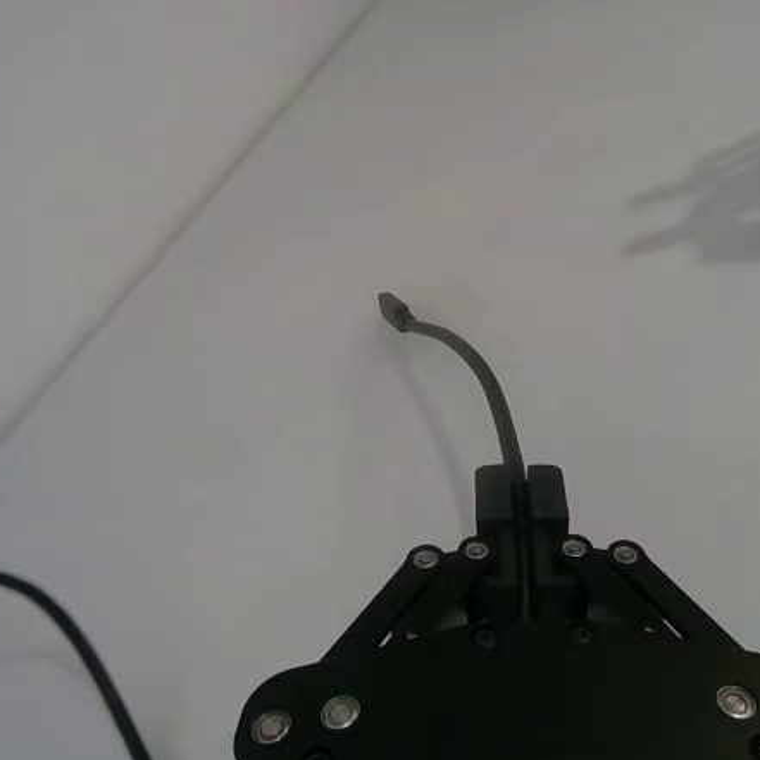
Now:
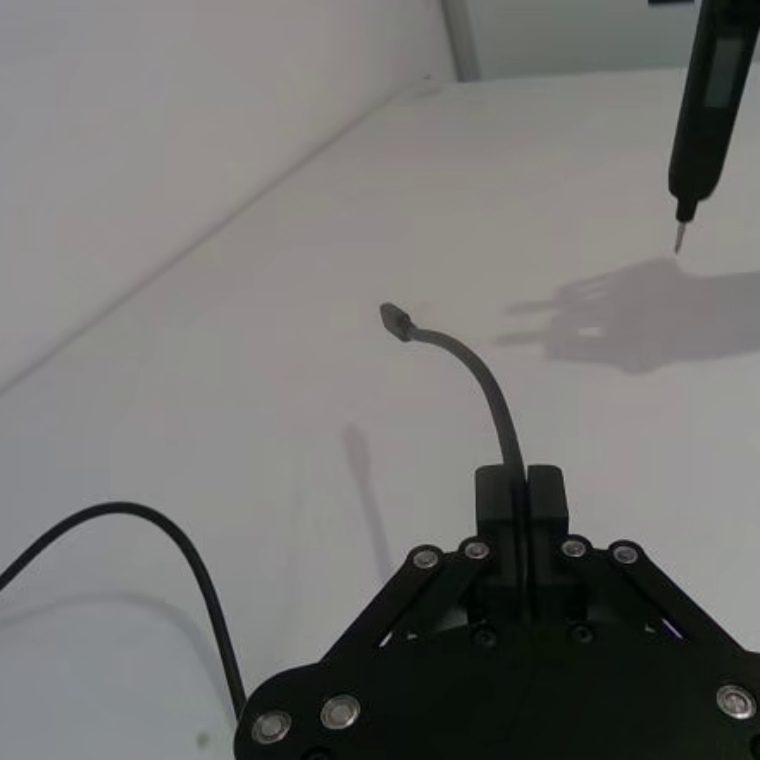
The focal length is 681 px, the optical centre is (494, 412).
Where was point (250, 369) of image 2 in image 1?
[279, 342]
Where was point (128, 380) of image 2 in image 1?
[140, 379]
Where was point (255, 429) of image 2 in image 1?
[301, 418]
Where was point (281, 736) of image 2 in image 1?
on the gripper
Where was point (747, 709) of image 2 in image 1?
on the gripper
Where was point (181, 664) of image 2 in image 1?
hidden
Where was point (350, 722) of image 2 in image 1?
on the gripper
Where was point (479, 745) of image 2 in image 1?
on the gripper
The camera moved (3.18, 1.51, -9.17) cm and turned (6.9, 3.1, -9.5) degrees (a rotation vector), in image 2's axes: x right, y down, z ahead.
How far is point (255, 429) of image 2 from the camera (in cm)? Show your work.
Match in image 1: (301, 418)
Lens distortion: small
Corrected for the turn = (301, 418) rotated by (-6.9, -3.1, 9.5) degrees = (254, 465)
Shift in y = 465 - 429 = 36 px
Pixels from centre = 465 - 412 = 53 px
Depth = (focal length * move down - pixels from centre * move ahead) / shift = (681 * 1.51 - 53 * (-9.17)) / 36 = (1028.31 - (-486.01)) / 36 = 1514.32 / 36 = 42.1 cm
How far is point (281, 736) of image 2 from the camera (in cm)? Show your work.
Match in image 1: it moves with the camera, so can't triangulate
Depth by eye ~ 9.8 cm
